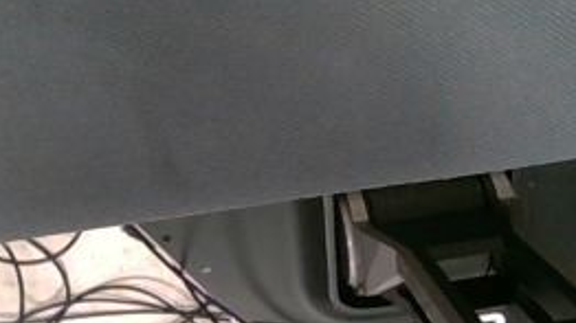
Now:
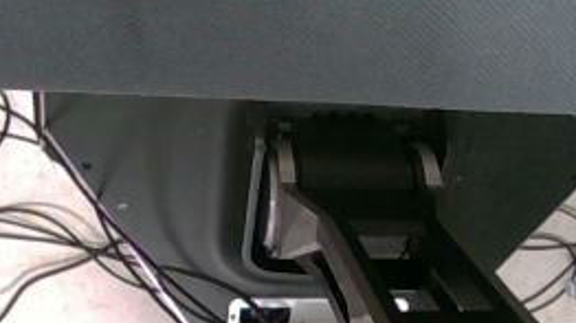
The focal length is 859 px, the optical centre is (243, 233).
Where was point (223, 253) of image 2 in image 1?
[311, 298]
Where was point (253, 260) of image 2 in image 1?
[342, 300]
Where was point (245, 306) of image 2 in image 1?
out of view
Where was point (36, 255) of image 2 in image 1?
out of view
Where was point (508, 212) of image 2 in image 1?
out of view
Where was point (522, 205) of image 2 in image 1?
out of view
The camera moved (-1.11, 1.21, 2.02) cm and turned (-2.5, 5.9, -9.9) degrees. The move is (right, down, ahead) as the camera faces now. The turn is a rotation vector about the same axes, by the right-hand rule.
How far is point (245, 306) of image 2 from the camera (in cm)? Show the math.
Same point in image 1: out of view, so can't triangulate
Depth ≈ 94.3 cm
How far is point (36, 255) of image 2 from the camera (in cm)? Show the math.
Same point in image 1: out of view, so can't triangulate
Depth ≈ 131.4 cm
